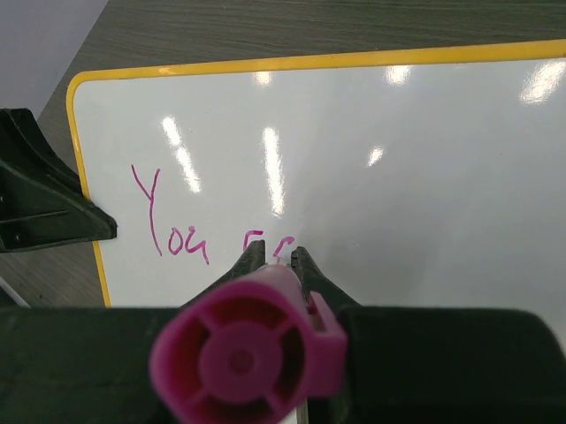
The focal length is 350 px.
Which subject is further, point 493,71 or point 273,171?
point 273,171

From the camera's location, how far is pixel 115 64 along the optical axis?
0.535 metres

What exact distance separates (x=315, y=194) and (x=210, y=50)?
369 millimetres

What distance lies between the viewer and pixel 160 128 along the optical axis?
0.203 m

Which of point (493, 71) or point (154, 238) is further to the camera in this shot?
point (154, 238)

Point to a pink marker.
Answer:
(243,359)

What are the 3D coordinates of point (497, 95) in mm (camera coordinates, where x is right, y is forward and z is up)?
(77, 124, 42)

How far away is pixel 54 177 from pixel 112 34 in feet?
1.396

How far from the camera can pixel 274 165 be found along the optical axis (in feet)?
0.575

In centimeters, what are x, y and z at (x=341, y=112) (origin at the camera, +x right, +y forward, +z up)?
(2.5, 15.1, 4.3)

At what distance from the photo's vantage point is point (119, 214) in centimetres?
24.4

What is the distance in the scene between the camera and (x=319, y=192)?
0.550ft

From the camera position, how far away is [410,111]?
5.44 inches

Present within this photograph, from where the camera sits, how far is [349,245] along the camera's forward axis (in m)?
0.169

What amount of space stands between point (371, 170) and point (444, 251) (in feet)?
0.155

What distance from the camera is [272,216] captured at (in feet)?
0.606

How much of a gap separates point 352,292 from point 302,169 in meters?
0.068

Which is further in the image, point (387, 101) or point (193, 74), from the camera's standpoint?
point (193, 74)
